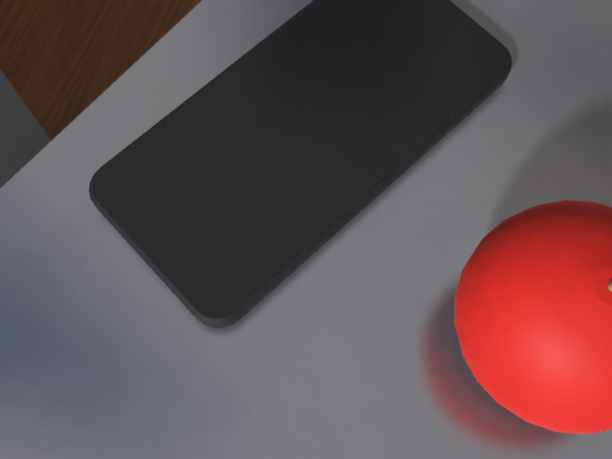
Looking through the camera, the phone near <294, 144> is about 0.26 m away.
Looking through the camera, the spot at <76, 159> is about 0.26 m away.
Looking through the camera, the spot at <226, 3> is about 0.29 m away.
